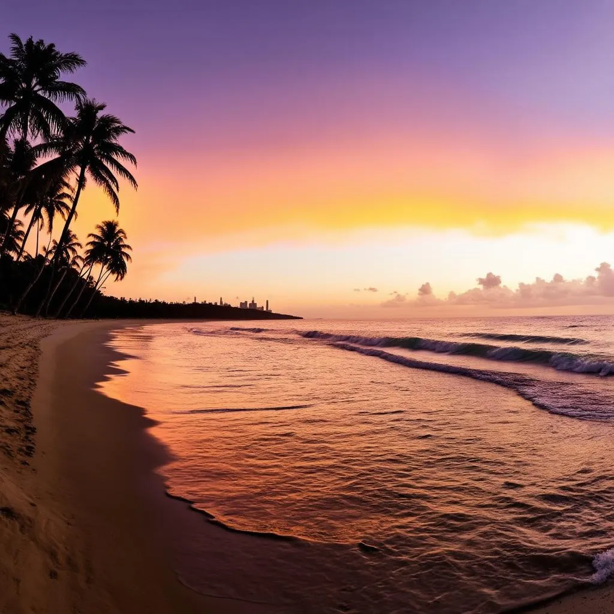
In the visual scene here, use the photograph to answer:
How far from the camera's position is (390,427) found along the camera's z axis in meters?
7.97

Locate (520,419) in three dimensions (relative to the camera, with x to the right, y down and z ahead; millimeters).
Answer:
(4280, 2257, 8688)

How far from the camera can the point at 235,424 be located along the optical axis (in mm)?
7957

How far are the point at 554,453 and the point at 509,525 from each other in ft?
9.31

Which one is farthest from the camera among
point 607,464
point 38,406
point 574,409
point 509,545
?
point 574,409

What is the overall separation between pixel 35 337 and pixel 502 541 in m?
21.7

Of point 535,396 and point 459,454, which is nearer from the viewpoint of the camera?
point 459,454

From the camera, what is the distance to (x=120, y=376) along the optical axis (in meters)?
13.6

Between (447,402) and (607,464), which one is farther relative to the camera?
(447,402)

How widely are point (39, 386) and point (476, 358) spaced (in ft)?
63.6

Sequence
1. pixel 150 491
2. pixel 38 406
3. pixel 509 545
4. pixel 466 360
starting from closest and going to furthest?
pixel 509 545
pixel 150 491
pixel 38 406
pixel 466 360

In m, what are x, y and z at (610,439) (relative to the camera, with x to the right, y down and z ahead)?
(4.97, 2.17, 7.07)

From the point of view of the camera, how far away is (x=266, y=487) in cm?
519

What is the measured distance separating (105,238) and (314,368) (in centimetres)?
4938

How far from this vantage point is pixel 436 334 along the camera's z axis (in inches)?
1499

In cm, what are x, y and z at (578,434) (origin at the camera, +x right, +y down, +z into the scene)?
(468, 220, 746)

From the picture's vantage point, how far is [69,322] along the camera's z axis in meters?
45.4

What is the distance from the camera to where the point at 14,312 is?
36.2m

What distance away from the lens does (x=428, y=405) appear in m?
10.0

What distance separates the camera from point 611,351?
68.4 feet

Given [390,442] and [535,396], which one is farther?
[535,396]

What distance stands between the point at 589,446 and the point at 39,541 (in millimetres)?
7300

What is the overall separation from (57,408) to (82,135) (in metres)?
26.5
